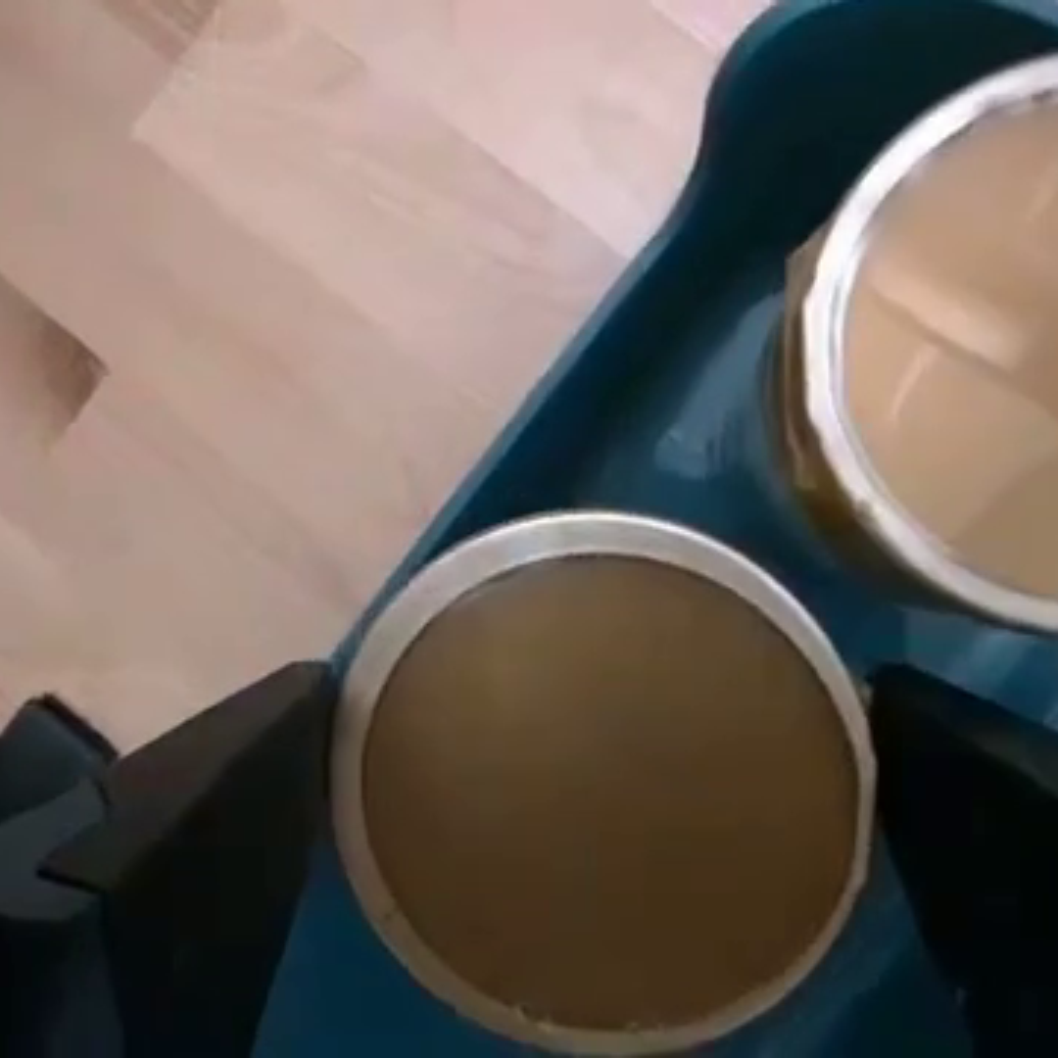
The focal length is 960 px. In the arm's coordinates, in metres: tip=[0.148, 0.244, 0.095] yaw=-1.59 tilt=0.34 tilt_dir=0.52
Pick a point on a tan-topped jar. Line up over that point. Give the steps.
Tan-topped jar: pixel (606, 777)
Where the gripper would land: (601, 695)
Error right in the picture ~ 0.001 m
Error up in the picture ~ -0.006 m
Picture right, in the arm's axes = (cos(yaw), sin(yaw)) = (cos(-1.59), sin(-1.59)) = (-0.019, -1.000)
Picture up, in the arm's axes = (-sin(yaw), cos(yaw)) = (1.000, -0.019)
Move = error right * picture right + error up * picture up = 0.001 * (-0.019, -1.000) + (-0.006) * (1.000, -0.019) = (-0.006, -0.001) m
Target = tip + move = (0.148, 0.244) + (-0.006, -0.001) = (0.142, 0.243) m
Length of the move = sqrt((-0.006)**2 + (-0.001)**2) = 0.006 m
Lined up already (within 0.02 m)? 0.006 < 0.02, so yes
